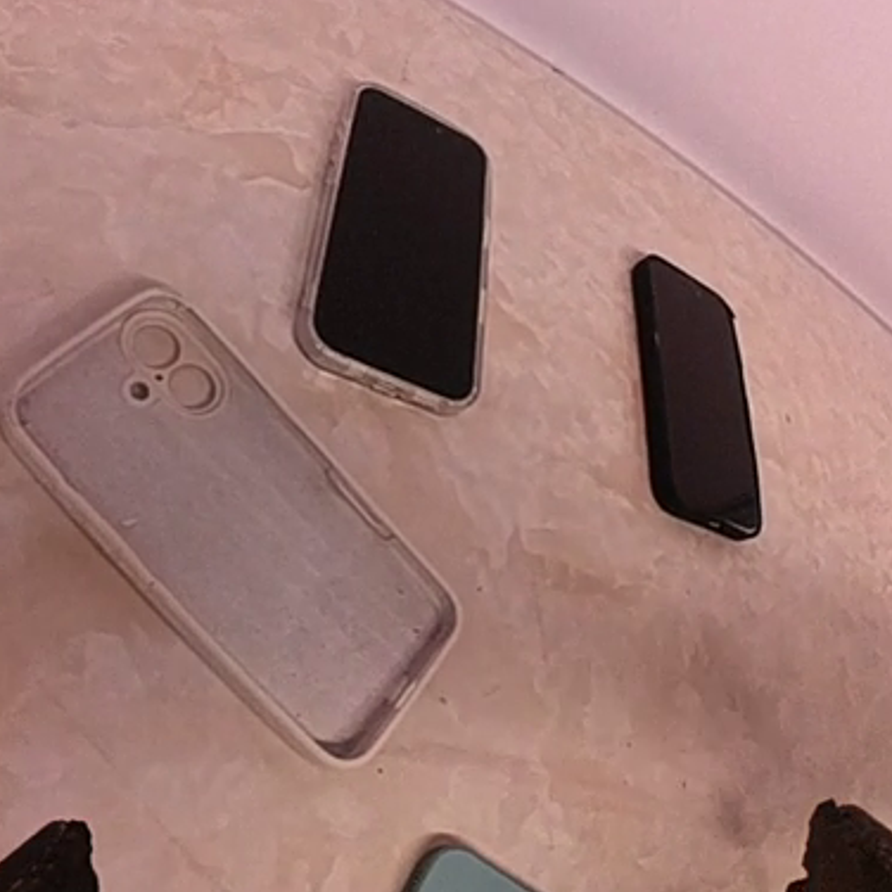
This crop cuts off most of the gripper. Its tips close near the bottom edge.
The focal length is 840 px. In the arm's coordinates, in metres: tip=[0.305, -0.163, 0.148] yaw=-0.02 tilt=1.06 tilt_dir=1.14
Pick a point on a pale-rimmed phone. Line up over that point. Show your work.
Pale-rimmed phone: at (397, 243)
Where the gripper would land: (136, 848)
Offset right in the picture ≈ 0.070 m
Offset up in the picture ≈ 0.224 m
Picture right, in the arm's axes = (cos(yaw), sin(yaw)) = (cos(-0.02), sin(-0.02)) = (1.000, -0.020)
Picture up, in the arm's axes = (-sin(yaw), cos(yaw)) = (0.020, 1.000)
Move = offset right × picture right + offset up × picture up = 0.070 × (1.000, -0.020) + 0.224 × (0.020, 1.000) = (0.074, 0.223) m
New position = tip + move = (0.305, -0.163) + (0.074, 0.223) = (0.379, 0.060) m
Length of the move = √(0.074² + 0.223²) = 0.235 m
Already lined up (within 0.02 m)? 0.235 ≥ 0.02, so no
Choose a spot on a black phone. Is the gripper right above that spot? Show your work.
Black phone: at (696, 394)
Where the gripper would land: (136, 848)
Offset right in the picture ≈ 0.246 m
Offset up in the picture ≈ 0.213 m
Picture right, in the arm's axes = (cos(yaw), sin(yaw)) = (cos(-0.02), sin(-0.02)) = (1.000, -0.020)
Picture up, in the arm's axes = (-sin(yaw), cos(yaw)) = (0.020, 1.000)
Move = offset right × picture right + offset up × picture up = 0.246 × (1.000, -0.020) + 0.213 × (0.020, 1.000) = (0.250, 0.208) m
New position = tip + move = (0.305, -0.163) + (0.250, 0.208) = (0.555, 0.045) m
Length of the move = √(0.250² + 0.208²) = 0.325 m
Lined up (within 0.02 m)? 0.325 ≥ 0.02, so no
